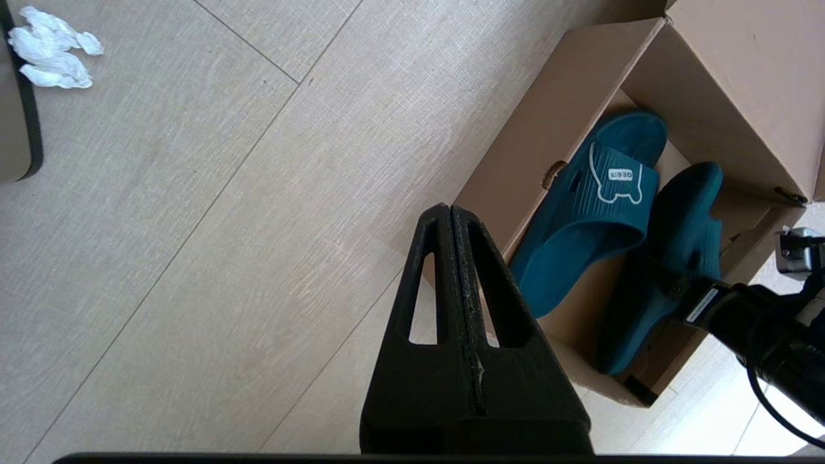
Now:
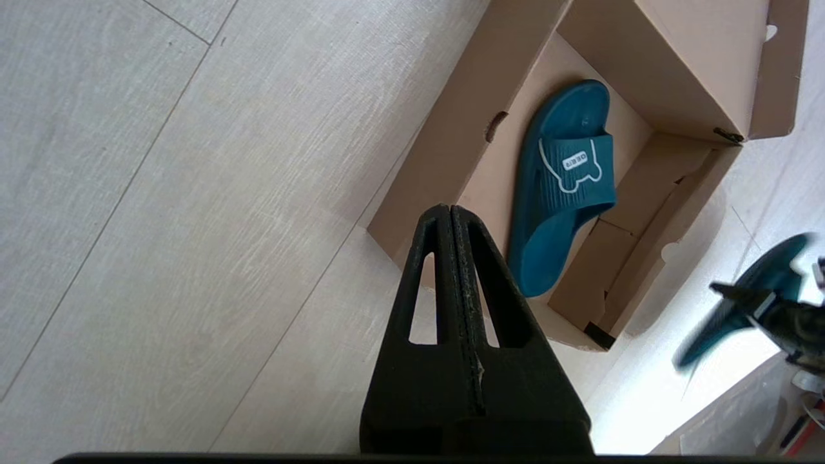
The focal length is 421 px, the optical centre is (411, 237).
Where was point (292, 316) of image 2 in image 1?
[341, 340]
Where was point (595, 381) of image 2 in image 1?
[634, 437]
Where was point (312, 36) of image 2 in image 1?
[390, 80]
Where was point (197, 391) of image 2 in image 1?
[244, 405]
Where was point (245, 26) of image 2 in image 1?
[331, 69]
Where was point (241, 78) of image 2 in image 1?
[322, 115]
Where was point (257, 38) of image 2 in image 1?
[341, 80]
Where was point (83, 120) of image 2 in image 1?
[181, 145]
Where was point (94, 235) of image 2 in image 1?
[175, 249]
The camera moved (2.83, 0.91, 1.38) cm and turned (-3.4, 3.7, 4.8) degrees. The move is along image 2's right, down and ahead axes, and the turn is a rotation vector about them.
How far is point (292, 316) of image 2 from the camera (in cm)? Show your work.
Match in image 1: (341, 340)
Lens distortion: small
With the camera's turn undone = (341, 340) rotated by (3.4, -3.7, -4.8) degrees = (322, 322)
Shift in x = 322 − 292 = 30 px
Pixels from centre = 322 − 411 = -89 px
Depth = (focal length × move right − pixels from centre × move ahead) / shift = (421 × 2.83 − (-89) × 1.38) / 30 = (1191.43 − (-122.82)) / 30 = 1314.25 / 30 = 43.8 cm
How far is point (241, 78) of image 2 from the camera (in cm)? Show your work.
Match in image 1: (322, 115)
Lens distortion: small
With the camera's turn undone = (322, 115) rotated by (3.4, -3.7, -4.8) degrees = (280, 94)
Shift in x = 280 − 241 = 39 px
Pixels from centre = 280 − 411 = -131 px
Depth = (focal length × move right − pixels from centre × move ahead) / shift = (421 × 2.83 − (-131) × 1.38) / 39 = (1191.43 − (-180.78)) / 39 = 1372.21 / 39 = 35.2 cm
